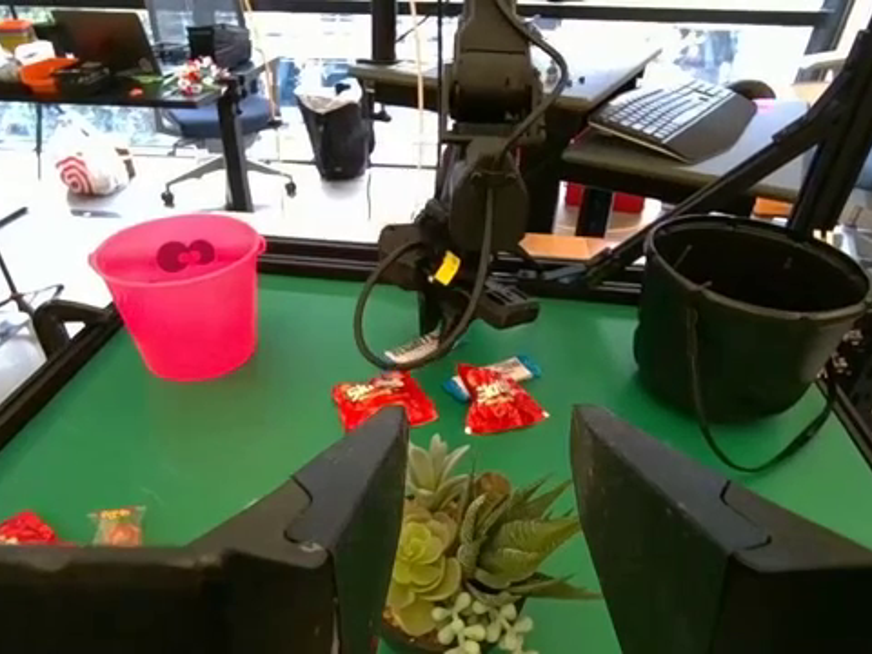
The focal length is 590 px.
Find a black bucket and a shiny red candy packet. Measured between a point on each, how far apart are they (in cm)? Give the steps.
Black bucket: pixel (740, 306), depth ≈ 43.1 cm
Shiny red candy packet: pixel (393, 389), depth ≈ 55.0 cm
Offset in the image plane ≈ 27.0 cm
Depth offset = 55.0 - 43.1 = 11.9 cm
Straight-line distance = √(offset in the image plane² + depth offset²) = √(27.0² + 11.9²) = 29.5 cm
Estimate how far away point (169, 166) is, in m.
3.388
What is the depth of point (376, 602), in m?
0.084
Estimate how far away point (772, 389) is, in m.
0.475
